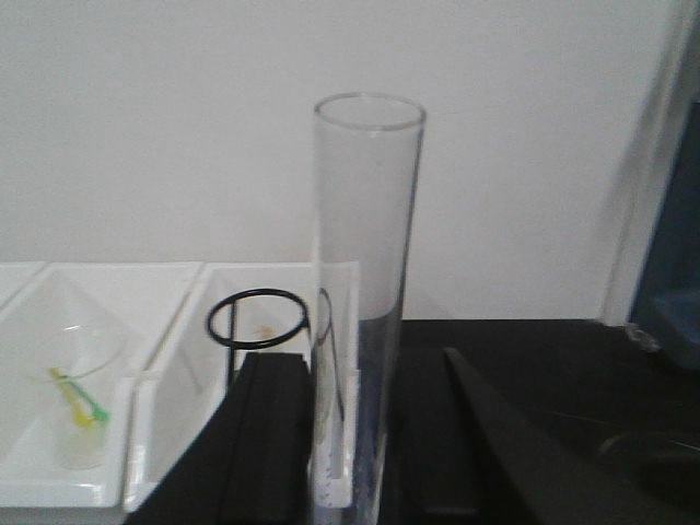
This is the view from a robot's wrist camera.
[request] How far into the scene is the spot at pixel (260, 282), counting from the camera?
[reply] 54.3cm or so.
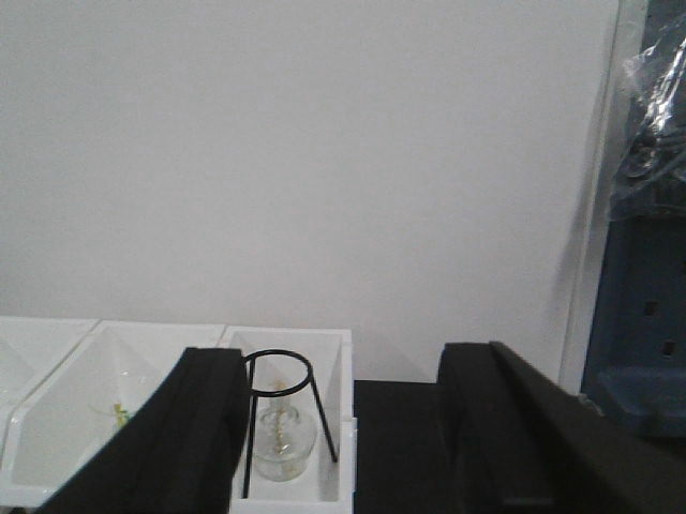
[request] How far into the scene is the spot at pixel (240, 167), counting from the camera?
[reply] 66.3cm or so.
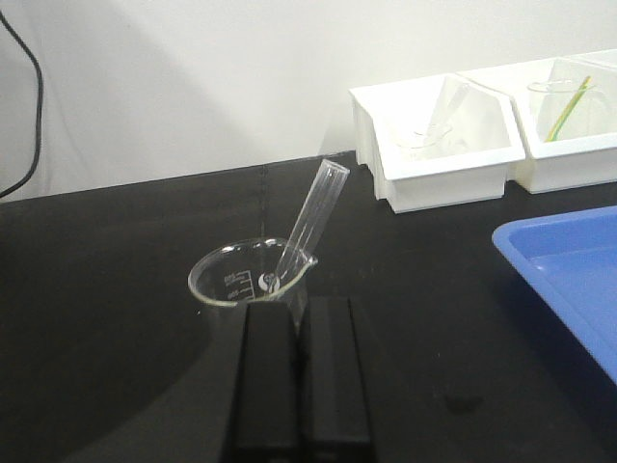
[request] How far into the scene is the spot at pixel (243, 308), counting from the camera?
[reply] 10.5cm or so.
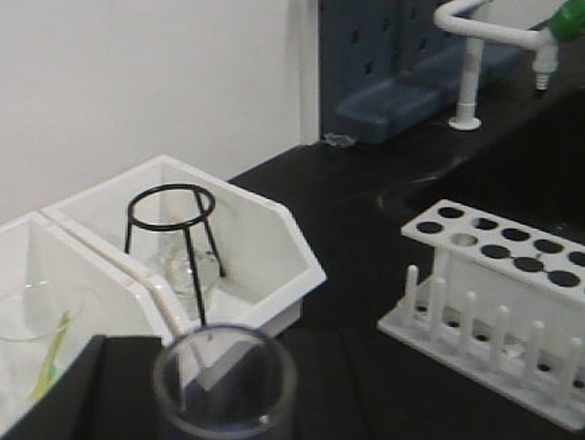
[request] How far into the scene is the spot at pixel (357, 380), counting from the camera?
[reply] 10.5cm or so.
